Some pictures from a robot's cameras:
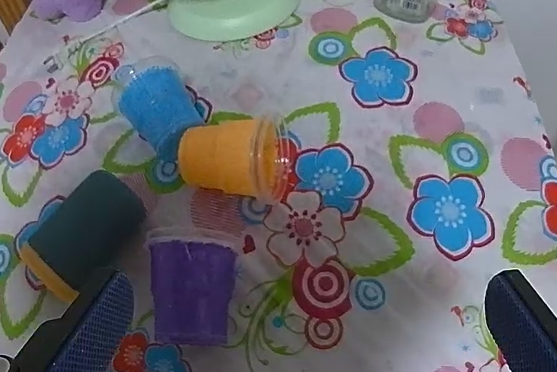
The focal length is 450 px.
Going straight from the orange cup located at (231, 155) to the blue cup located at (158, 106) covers 9.7 cm.
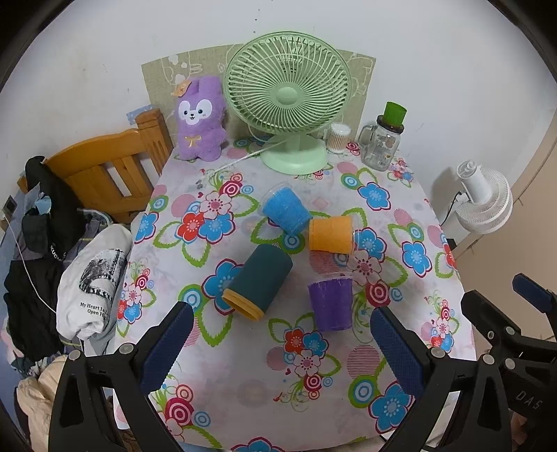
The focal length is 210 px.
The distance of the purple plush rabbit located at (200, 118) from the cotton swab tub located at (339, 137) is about 36.0 cm.
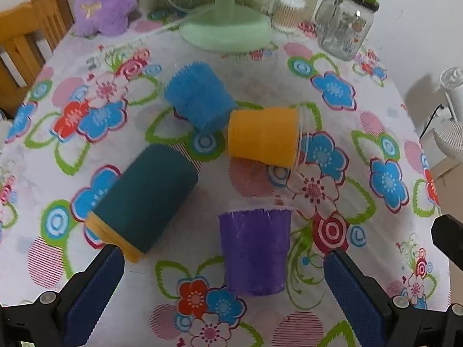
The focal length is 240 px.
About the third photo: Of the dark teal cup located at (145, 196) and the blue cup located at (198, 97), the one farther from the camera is the blue cup.
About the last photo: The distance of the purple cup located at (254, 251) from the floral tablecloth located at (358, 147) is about 23.7 cm.
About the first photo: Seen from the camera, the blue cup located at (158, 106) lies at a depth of 39.3 cm.
